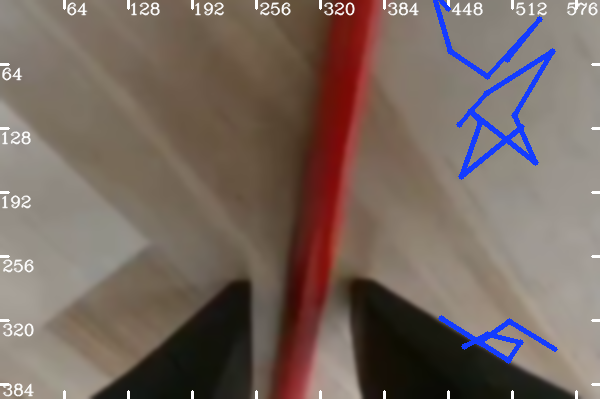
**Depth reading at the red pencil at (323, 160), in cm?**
9.4

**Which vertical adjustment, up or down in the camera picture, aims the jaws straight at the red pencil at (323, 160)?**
up

